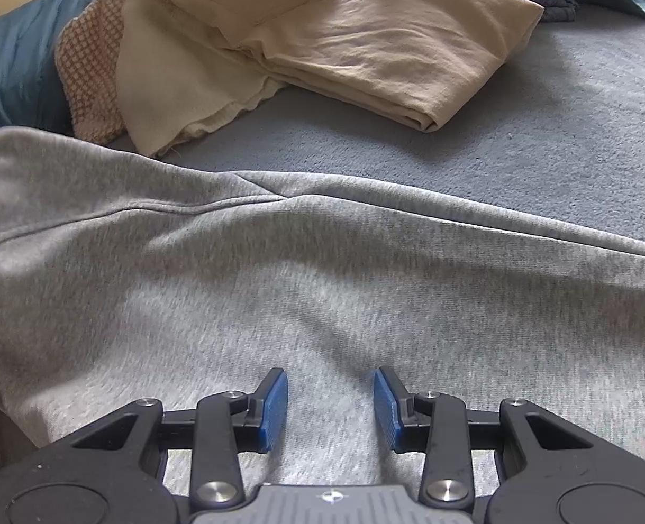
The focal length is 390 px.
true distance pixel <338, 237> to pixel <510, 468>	14.3 cm
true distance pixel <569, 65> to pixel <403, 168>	21.9 cm
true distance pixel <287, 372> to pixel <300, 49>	30.0 cm
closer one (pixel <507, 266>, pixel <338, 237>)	pixel <507, 266>
